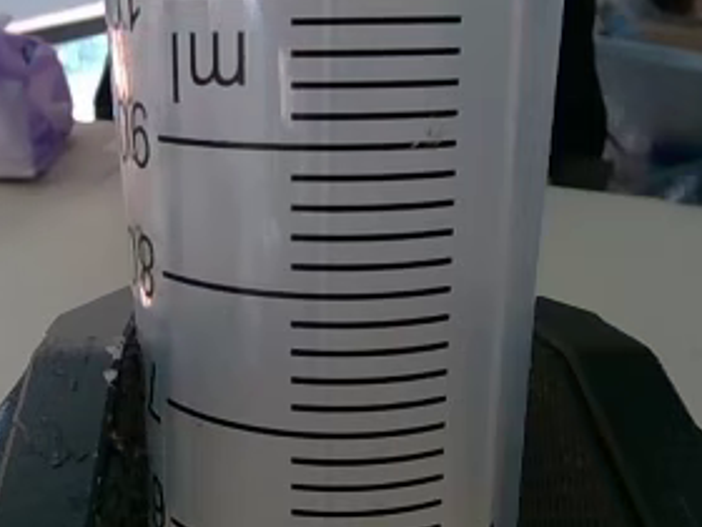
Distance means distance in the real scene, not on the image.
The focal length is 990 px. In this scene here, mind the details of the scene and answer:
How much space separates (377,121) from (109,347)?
0.095 feet

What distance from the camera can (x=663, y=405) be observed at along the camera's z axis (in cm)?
7.6

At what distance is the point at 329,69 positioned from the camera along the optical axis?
0.07 m

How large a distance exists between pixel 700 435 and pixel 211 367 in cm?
3.6

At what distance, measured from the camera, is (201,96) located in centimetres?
7.0

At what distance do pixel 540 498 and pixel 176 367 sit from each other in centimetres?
3.1

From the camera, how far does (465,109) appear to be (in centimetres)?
7.1

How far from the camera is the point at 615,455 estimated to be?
0.235ft

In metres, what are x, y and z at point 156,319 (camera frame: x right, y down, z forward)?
(-0.016, 0.005, 0.080)

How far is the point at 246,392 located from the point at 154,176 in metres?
0.02

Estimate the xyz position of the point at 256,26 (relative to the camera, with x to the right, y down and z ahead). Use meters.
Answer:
(-0.007, -0.016, 0.068)

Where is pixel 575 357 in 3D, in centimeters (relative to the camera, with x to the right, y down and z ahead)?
(1.7, 0.7, 8.1)

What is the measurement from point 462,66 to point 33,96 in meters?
0.59

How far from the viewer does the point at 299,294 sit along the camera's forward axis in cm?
7.3

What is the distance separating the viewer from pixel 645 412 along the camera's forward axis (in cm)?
7.6

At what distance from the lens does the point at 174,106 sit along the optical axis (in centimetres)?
7.2

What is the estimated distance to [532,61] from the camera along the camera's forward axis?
74mm
